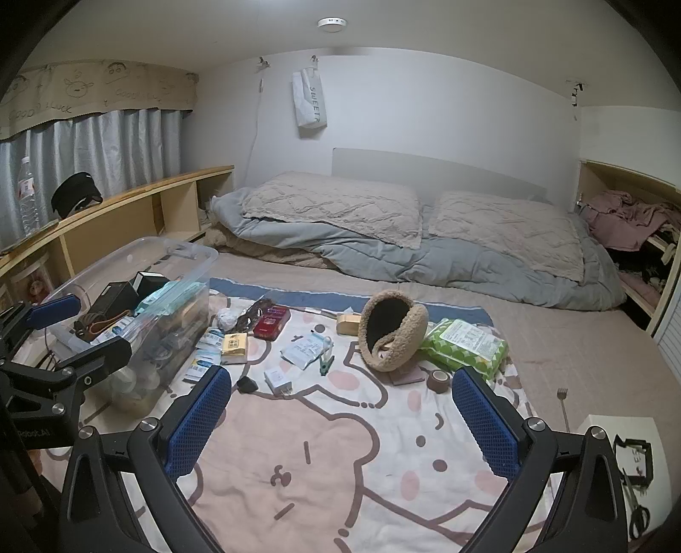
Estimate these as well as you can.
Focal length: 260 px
- pixel <382, 245> observed depth: 0.863 m.
- less depth (pixel <198, 407> vs pixel <363, 191>): Pixel <198, 407>.
- Euclidean pixel <380, 165>–pixel <209, 110>: 1.032 m.
